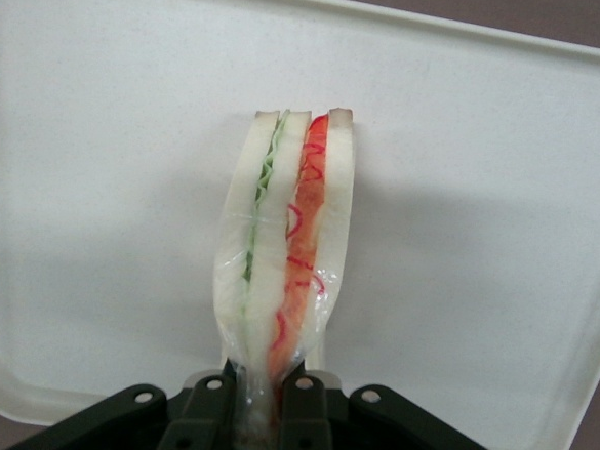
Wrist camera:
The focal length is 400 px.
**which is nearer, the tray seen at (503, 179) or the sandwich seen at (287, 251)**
sandwich

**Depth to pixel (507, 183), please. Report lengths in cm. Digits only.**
21.8

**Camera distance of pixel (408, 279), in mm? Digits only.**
233

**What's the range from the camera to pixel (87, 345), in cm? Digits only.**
24.5

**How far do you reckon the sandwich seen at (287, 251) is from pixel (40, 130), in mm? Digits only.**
156

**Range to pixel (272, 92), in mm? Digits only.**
205

